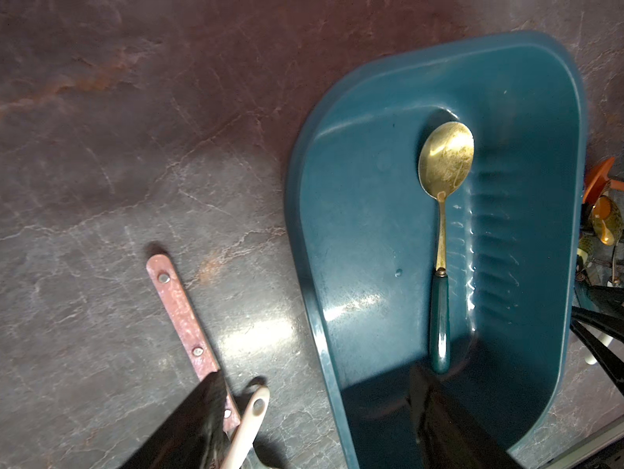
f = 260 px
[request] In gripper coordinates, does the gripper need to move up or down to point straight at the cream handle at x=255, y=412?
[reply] For pointing at the cream handle at x=255, y=412, the required vertical shift in the gripper frame is down.
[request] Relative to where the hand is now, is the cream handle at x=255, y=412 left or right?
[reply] Should be left.
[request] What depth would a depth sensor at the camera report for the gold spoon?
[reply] Estimated at 18.1 centimetres.
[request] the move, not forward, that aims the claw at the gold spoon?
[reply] Shift it 8.7 centimetres to the right and 4.9 centimetres up.
